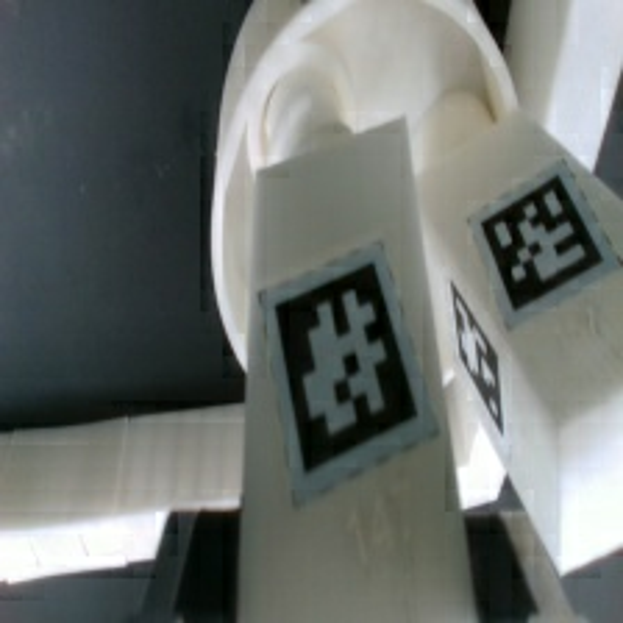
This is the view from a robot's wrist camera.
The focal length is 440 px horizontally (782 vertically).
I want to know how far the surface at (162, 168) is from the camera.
From where the picture was taken, the surface at (162, 168) is about 15.9 cm away.

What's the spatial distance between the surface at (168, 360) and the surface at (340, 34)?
The actual distance between the surface at (168, 360) and the surface at (340, 34) is close to 11.5 cm.

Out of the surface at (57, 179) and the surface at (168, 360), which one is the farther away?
In terms of distance to the camera, between the surface at (57, 179) and the surface at (168, 360) the larger belongs to the surface at (168, 360).

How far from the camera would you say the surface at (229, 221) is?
Judging by eye, the surface at (229, 221) is 13.9 cm from the camera.

